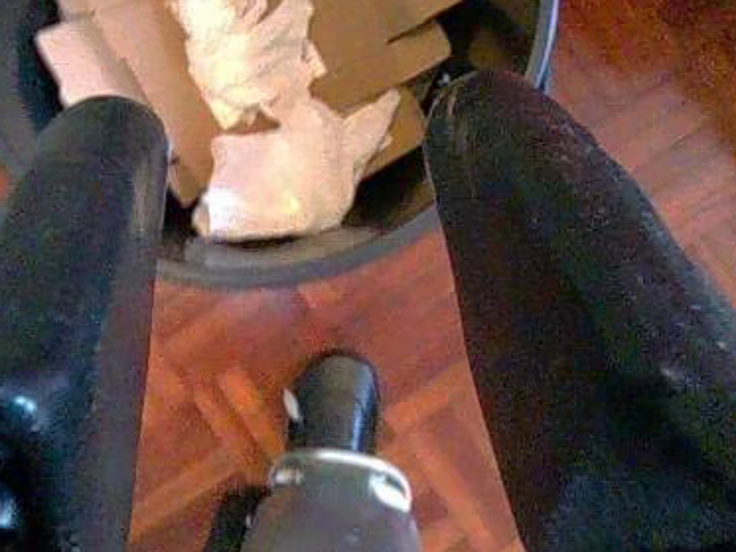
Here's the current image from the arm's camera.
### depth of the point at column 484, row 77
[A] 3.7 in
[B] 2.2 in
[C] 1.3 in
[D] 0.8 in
A

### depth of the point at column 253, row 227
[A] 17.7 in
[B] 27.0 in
A

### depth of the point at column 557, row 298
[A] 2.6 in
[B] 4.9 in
A

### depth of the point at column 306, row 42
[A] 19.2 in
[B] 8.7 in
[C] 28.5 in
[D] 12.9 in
A

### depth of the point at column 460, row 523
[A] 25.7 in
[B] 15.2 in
A

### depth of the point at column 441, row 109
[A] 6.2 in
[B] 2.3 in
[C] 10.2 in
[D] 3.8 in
D

